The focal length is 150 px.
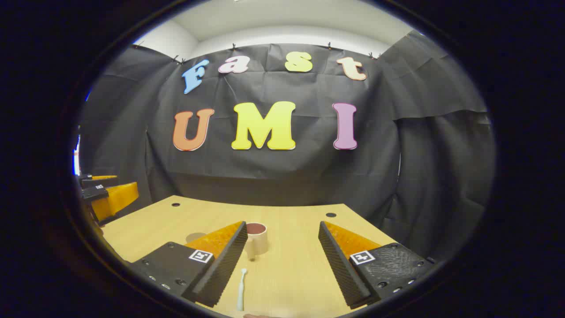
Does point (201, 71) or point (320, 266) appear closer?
point (320, 266)

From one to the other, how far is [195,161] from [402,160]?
1.293 metres

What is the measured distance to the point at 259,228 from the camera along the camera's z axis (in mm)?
390

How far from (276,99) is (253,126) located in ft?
0.774

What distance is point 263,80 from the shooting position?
782mm

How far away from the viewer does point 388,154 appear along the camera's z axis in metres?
0.718

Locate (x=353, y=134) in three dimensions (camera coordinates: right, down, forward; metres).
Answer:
(0.402, -0.193, 0.745)

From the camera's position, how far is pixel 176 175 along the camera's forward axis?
2.395 feet

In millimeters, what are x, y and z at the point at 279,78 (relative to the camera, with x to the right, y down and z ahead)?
(-35, -632, 785)

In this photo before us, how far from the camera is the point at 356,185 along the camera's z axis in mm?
776

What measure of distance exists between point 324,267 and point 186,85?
1443 millimetres

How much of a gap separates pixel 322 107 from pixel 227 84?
0.656 m

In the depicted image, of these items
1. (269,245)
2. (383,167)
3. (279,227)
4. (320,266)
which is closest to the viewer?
(320,266)

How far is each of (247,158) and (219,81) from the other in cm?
68.1

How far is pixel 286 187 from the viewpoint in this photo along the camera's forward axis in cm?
78.3

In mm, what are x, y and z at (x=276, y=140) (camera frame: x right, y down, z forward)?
(-41, -141, 775)

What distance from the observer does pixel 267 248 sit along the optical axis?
373mm

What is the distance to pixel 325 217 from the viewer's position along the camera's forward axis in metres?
0.615

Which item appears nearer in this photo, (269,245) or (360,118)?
(269,245)

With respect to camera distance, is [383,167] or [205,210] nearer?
[205,210]

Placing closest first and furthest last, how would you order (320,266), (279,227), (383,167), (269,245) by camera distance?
1. (320,266)
2. (269,245)
3. (279,227)
4. (383,167)

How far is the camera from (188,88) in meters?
0.756

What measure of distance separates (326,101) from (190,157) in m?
0.928
